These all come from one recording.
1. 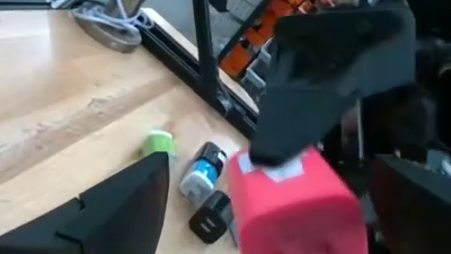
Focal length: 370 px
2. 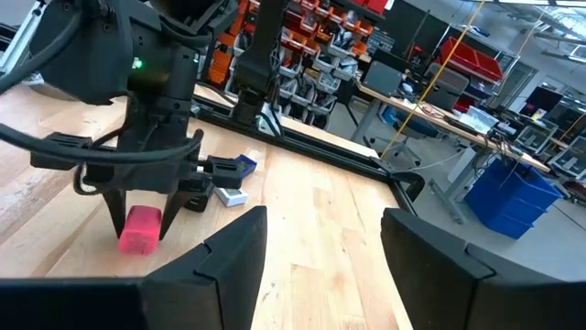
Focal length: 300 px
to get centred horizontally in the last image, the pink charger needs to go right.
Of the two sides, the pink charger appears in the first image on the right.
